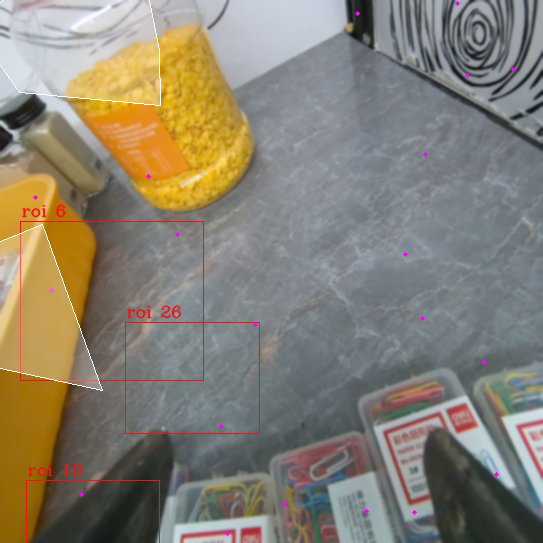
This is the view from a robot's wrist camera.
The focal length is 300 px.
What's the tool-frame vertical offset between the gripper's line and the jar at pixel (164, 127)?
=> Nudge it 0.076 m up.
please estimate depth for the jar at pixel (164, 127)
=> That's 0.242 m.
